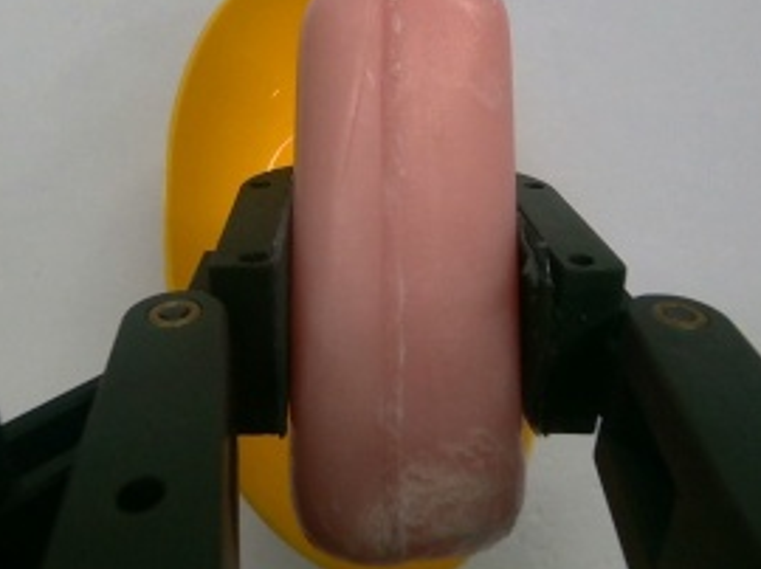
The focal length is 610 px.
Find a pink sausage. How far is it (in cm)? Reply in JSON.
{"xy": [404, 285], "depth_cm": 6.7}
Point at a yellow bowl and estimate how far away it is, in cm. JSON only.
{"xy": [235, 111], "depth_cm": 14.3}
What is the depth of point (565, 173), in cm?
18.4
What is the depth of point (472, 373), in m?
0.067
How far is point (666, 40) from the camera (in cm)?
19.6
